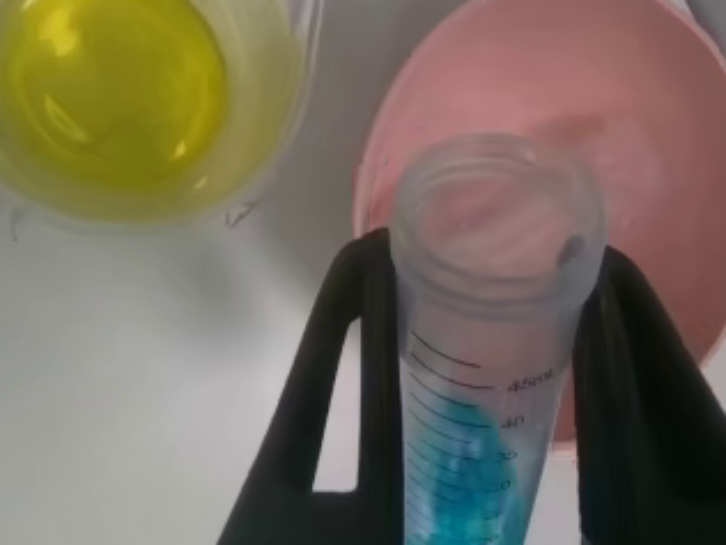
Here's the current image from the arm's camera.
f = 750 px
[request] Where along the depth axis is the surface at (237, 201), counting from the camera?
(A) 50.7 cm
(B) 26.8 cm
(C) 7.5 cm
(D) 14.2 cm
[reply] B
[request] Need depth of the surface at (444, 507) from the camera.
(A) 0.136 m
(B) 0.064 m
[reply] A
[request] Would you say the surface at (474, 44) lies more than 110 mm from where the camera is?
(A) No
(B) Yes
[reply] B
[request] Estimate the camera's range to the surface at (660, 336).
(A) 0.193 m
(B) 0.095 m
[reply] B
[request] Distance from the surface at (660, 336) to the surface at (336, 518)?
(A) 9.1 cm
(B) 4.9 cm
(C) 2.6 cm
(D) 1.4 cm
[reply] B
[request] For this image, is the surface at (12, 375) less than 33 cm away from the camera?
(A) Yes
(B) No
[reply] A
